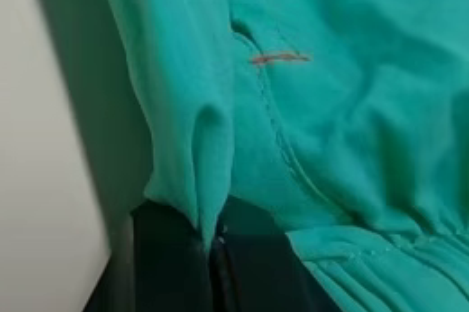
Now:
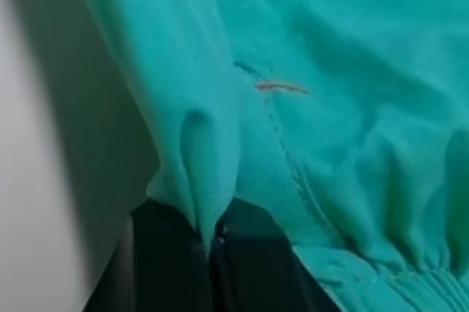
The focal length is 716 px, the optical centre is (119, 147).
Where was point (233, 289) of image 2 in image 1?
on the gripper
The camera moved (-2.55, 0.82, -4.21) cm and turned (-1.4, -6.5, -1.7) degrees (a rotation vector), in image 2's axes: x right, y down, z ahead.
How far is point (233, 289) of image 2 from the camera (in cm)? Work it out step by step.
In image 1: it moves with the camera, so can't triangulate
Estimated depth ~ 7.0 cm
